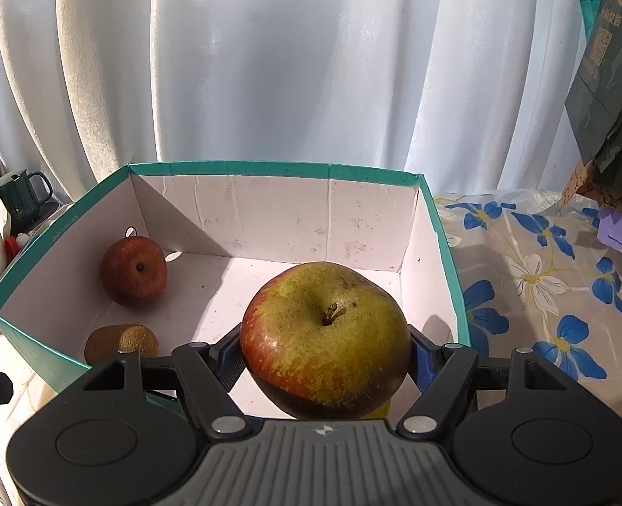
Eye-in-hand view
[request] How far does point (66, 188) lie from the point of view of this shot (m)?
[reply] Approx. 0.418 m
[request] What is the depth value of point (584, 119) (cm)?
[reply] Approx. 22.6 cm
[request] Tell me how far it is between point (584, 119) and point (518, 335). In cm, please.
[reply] Approx. 23.7 cm
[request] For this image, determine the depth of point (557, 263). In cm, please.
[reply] Approx. 32.0 cm
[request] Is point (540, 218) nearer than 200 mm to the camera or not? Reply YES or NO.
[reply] NO
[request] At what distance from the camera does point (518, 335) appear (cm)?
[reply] Approx. 24.3 cm
